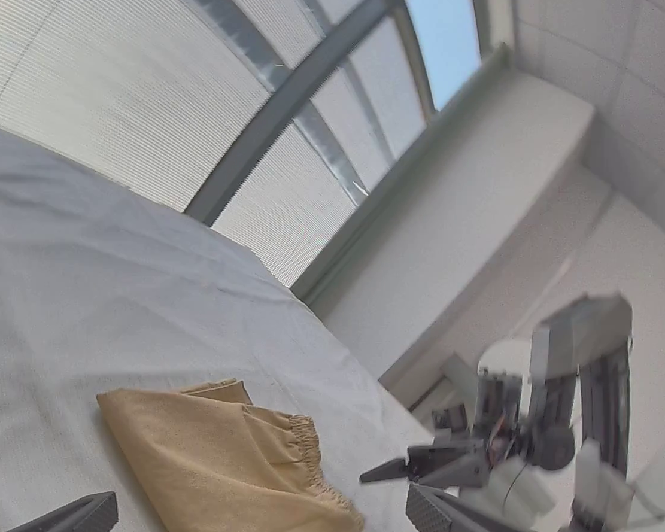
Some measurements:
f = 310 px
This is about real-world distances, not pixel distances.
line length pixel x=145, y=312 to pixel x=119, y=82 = 1.00 m
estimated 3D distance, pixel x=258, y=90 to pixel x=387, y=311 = 1.53 m
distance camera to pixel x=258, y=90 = 1.39 m
